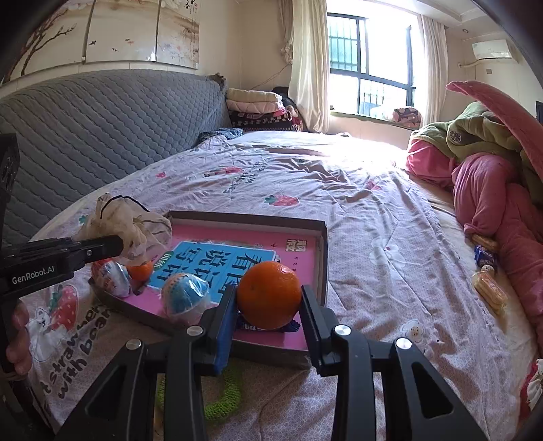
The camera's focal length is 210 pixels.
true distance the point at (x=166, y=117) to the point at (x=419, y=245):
1285 mm
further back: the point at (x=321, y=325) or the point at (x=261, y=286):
the point at (x=261, y=286)
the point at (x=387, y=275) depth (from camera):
246 mm
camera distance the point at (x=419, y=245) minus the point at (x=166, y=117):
-642 mm
